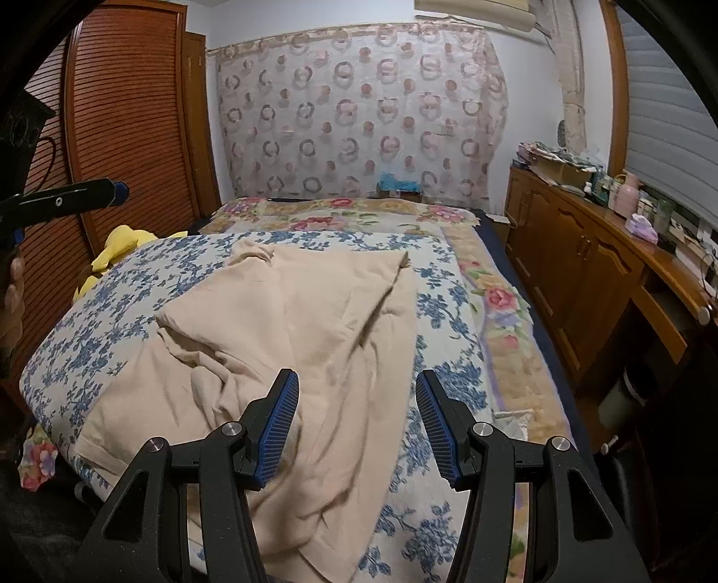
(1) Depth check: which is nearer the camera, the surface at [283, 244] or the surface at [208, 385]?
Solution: The surface at [208, 385].
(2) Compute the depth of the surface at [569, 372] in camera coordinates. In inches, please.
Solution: About 40.3 in.
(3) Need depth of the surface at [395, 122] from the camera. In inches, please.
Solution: About 66.8 in.
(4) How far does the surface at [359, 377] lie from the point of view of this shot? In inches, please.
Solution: About 8.8 in.
